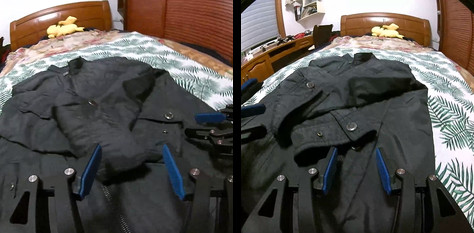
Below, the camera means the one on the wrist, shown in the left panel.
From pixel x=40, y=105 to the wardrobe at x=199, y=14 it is 99.4 cm.
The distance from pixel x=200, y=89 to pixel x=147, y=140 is 27.7 cm.
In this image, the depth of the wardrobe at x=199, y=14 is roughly 53.0 cm.
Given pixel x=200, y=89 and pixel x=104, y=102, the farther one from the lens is pixel x=200, y=89.
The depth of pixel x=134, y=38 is 78.0 cm.
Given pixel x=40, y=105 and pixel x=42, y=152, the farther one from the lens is pixel x=40, y=105.
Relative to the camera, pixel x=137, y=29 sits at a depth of 120.9 cm.
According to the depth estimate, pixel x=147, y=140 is 17.9 cm from the camera.
